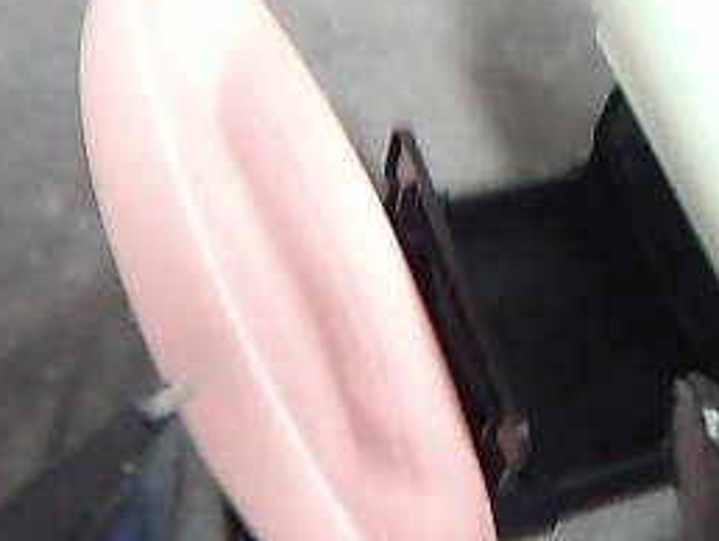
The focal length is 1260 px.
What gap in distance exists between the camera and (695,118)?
29.1cm

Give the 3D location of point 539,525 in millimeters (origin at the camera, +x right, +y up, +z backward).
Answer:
(57, -80, -408)

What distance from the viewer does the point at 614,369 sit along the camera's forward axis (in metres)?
0.435

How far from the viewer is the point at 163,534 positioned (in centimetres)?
11.8

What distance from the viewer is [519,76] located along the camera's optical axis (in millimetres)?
500

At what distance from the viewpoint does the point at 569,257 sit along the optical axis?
1.487 feet

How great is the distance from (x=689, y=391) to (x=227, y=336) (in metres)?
0.130

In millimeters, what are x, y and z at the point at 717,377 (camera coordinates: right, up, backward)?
(117, -35, -413)

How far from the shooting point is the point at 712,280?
14.98 inches

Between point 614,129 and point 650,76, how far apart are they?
0.127 metres

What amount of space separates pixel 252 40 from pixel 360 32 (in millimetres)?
128

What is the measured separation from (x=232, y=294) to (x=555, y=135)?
0.906 feet

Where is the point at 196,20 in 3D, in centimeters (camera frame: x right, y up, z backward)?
(-4.6, 7.0, -35.3)

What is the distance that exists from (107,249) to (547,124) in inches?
6.90

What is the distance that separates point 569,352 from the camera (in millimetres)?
437

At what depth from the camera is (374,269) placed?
40.3 centimetres

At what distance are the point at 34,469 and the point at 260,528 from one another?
0.160 metres

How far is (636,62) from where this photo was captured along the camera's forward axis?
30.9 centimetres
